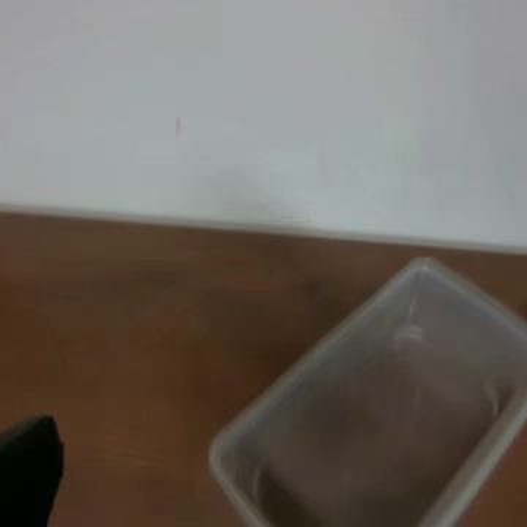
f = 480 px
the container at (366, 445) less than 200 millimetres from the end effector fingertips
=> no
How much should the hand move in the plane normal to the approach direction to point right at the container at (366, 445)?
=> right 50 millimetres, down 328 millimetres
